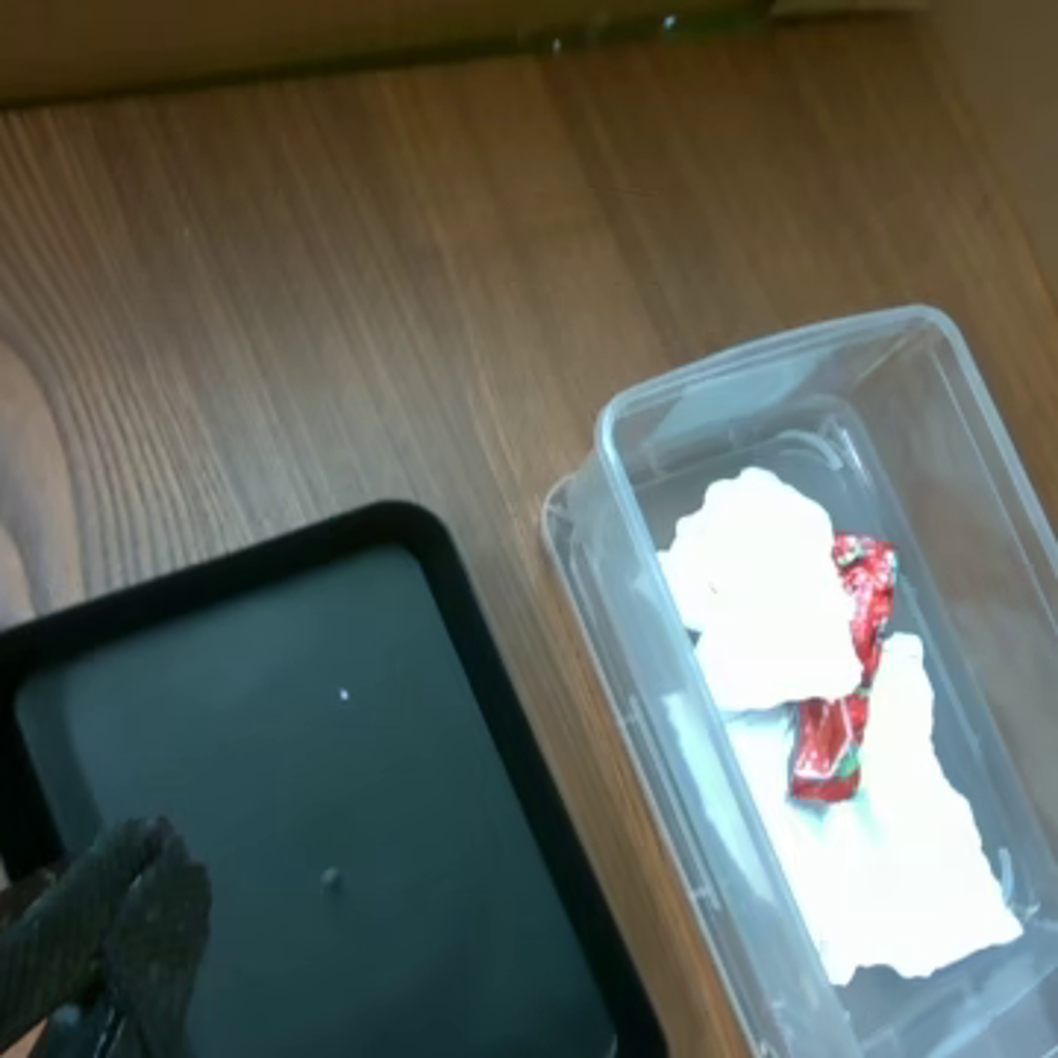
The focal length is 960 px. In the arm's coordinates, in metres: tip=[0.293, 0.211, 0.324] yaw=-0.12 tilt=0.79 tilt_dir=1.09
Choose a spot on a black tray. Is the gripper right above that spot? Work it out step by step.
Black tray: pixel (263, 700)
Where the gripper would land: (387, 808)
Offset right in the picture ≈ -0.054 m
Offset up in the picture ≈ 0.043 m
Picture right, in the arm's axes = (cos(yaw), sin(yaw)) = (cos(-0.12), sin(-0.12)) = (0.993, -0.120)
Picture up, in the arm's axes = (-sin(yaw), cos(yaw)) = (0.120, 0.993)
Move = offset right × picture right + offset up × picture up = -0.054 × (0.993, -0.120) + 0.043 × (0.120, 0.993) = (-0.048, 0.049) m
Goal = tip + move = (0.293, 0.211) + (-0.048, 0.049) = (0.245, 0.260) m
Length of the move = √((-0.048)² + 0.049²) = 0.069 m
Lined up (within 0.02 m)? 0.069 ≥ 0.02, so no
